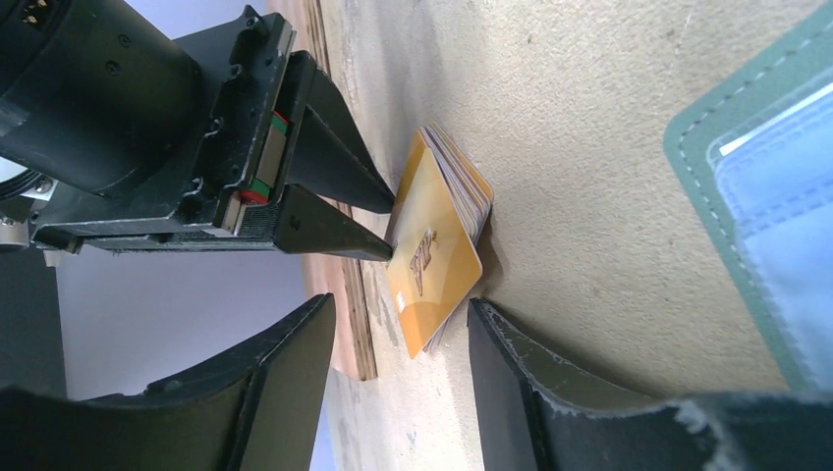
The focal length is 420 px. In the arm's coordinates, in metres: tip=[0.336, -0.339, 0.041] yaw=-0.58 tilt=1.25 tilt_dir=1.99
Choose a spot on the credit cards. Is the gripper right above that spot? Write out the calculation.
Credit cards: at (437, 246)
Where the gripper would land: (449, 300)
Offset right in the picture ≈ -0.010 m
Offset up in the picture ≈ 0.017 m
Picture right, in the arm's axes = (cos(yaw), sin(yaw)) = (cos(-0.58), sin(-0.58)) = (0.836, -0.548)
Picture up, in the arm's axes = (-sin(yaw), cos(yaw)) = (0.548, 0.836)
Move = offset right * picture right + offset up * picture up = -0.010 * (0.836, -0.548) + 0.017 * (0.548, 0.836) = (0.001, 0.020) m
Target = tip + move = (0.336, -0.339) + (0.001, 0.020) = (0.337, -0.319) m
Distance to move = sqrt(0.001^2 + 0.020^2) = 0.02002 m
Lined up (within 0.02 m)? 0.02002 >= 0.02, so no
